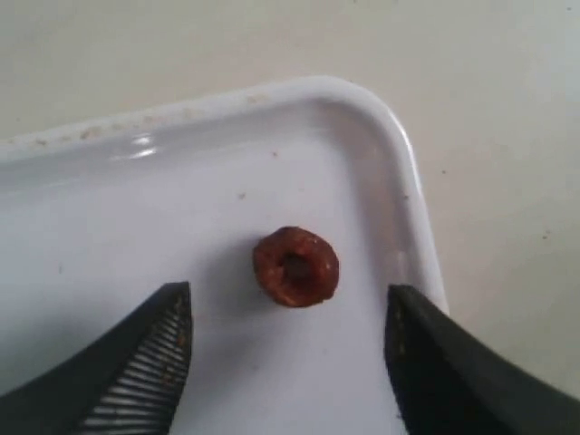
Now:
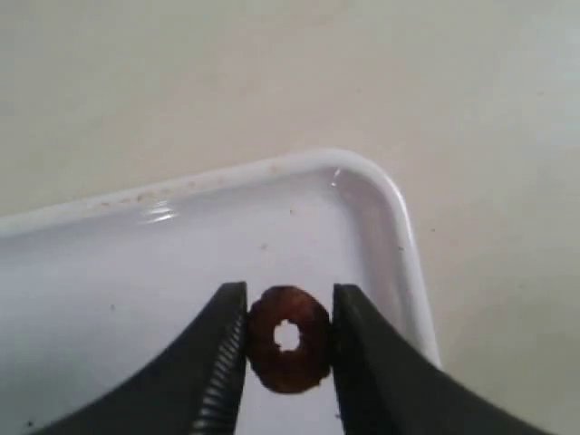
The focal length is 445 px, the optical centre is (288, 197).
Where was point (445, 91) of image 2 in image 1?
[463, 4]
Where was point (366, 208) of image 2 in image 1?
[365, 149]
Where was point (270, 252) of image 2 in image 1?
[249, 202]
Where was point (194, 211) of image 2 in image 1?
[155, 153]
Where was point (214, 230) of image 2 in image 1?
[180, 176]
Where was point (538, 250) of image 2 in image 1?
[565, 198]
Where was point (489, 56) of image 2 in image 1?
out of view
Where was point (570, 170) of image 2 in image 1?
out of view
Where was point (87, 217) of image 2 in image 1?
[20, 159]
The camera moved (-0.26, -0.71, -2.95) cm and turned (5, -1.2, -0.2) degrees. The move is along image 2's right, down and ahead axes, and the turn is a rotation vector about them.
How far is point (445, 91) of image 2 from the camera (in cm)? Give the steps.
Match in image 1: (463, 4)
Lens distortion: small
Corrected for the turn = (463, 4) rotated by (-5, 1.2, 0.2) degrees = (468, 48)
Shift in y = 48 - 91 = -43 px
Pixels from centre = 48 - 197 = -149 px
Depth = (focal length * move down - pixels from centre * move ahead) / shift = (445 * (-0.71) - (-149) * (-2.95)) / (-43) = (-315.95 - 439.55) / (-43) = -755.5 / (-43) = 17.6 cm
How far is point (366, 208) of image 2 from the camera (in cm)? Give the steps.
Match in image 1: (365, 149)
Lens distortion: small
Corrected for the turn = (365, 149) rotated by (-5, 1.2, 0.2) degrees = (374, 188)
Shift in y = 188 - 208 = -20 px
Pixels from centre = 188 - 197 = -9 px
Depth = (focal length * move down - pixels from centre * move ahead) / shift = (445 * (-0.71) - (-9) * (-2.95)) / (-20) = (-315.95 - 26.55) / (-20) = -342.5 / (-20) = 17.1 cm
